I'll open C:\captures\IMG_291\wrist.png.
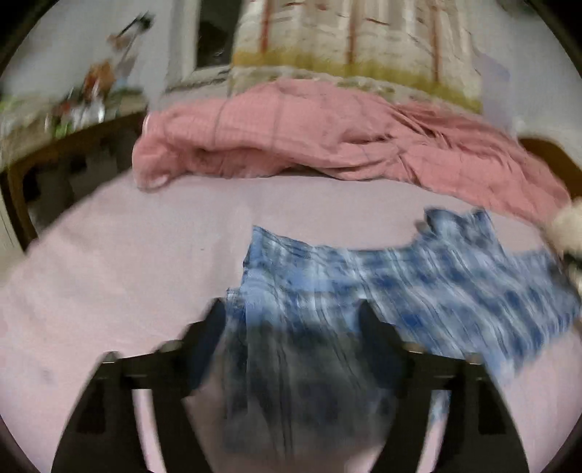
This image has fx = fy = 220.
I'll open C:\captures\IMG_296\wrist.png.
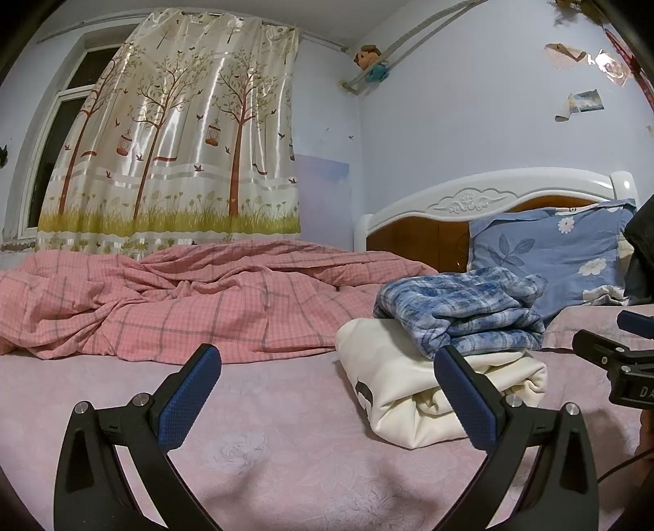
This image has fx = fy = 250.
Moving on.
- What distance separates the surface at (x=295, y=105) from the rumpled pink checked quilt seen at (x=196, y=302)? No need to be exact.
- About 1376 millimetres apart.
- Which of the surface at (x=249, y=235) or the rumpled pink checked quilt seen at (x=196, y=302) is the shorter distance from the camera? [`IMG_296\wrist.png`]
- The rumpled pink checked quilt seen at (x=196, y=302) is nearer.
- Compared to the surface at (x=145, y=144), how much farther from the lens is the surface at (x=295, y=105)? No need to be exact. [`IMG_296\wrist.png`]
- Depth difference is 417 millimetres.
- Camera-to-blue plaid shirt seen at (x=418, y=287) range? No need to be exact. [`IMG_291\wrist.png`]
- I'd say 191 millimetres.
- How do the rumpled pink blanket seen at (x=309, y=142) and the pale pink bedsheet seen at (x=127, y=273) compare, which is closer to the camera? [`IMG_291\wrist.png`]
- The pale pink bedsheet is nearer.
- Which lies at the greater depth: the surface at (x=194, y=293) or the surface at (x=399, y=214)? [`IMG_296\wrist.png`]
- Probably the surface at (x=399, y=214).
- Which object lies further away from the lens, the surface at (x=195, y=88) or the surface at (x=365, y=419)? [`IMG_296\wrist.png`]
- The surface at (x=195, y=88).
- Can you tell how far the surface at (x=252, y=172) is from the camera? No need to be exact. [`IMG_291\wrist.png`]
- Estimated at 473 millimetres.
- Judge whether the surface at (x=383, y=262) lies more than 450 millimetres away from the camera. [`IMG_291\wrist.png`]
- no
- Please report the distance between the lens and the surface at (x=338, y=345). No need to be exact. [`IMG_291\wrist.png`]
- I'd say 150 millimetres.
